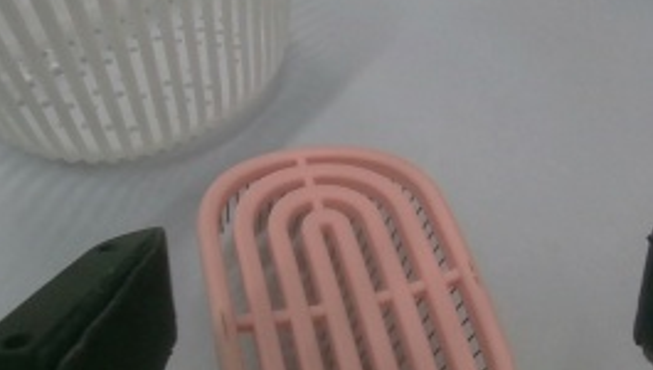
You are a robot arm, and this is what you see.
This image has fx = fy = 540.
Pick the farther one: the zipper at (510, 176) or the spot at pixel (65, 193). No zipper in view
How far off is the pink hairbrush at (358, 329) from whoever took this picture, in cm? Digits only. 13.9
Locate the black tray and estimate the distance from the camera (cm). Not in view
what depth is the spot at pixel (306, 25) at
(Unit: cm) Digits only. 25.0
